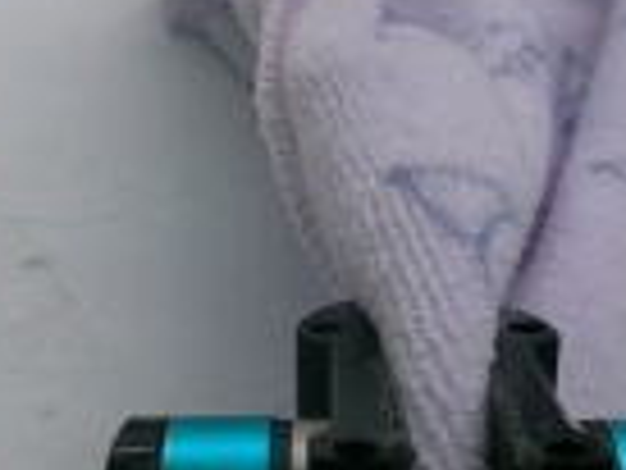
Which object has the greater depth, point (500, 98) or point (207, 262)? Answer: point (207, 262)
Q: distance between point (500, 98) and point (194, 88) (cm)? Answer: 9.5
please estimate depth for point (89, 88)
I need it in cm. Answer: 23.1
